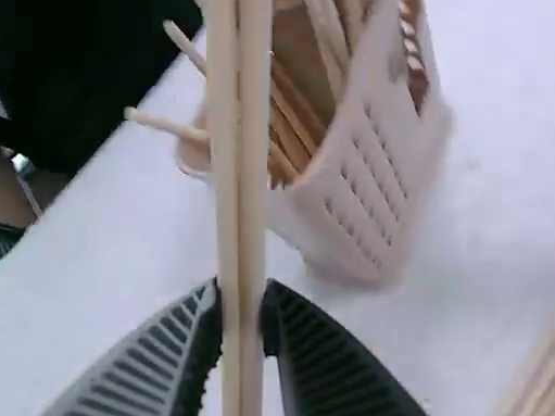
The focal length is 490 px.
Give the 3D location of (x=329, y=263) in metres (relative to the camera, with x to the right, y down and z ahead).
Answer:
(0.032, 0.034, 0.303)

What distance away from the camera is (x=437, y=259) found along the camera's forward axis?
30.7cm

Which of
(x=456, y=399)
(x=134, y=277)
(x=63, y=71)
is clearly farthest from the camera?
(x=63, y=71)

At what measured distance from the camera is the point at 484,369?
0.919 ft

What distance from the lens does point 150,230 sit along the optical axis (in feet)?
1.297

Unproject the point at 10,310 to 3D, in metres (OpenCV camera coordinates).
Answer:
(-0.235, 0.090, 0.424)

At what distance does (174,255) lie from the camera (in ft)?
1.243

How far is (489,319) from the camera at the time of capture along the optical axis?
28.7cm

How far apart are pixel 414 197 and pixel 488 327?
0.086 m

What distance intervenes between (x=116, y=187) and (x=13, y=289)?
5.19 inches

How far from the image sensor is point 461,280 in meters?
0.299

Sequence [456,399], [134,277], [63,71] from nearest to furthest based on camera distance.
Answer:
[456,399]
[134,277]
[63,71]

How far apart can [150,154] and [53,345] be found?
176mm

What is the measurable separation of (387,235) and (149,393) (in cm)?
22.8

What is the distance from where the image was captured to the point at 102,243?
410 mm

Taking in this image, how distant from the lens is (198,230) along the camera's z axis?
37.8 cm

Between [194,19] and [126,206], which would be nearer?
[126,206]

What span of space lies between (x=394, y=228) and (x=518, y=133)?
0.097 m

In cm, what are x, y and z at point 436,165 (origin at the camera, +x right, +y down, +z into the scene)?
(10.2, -2.7, 32.5)

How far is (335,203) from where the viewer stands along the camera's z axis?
23.6 centimetres

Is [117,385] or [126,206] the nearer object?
[117,385]

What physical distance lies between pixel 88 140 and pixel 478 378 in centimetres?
51.5

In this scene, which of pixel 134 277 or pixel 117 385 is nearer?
pixel 117 385
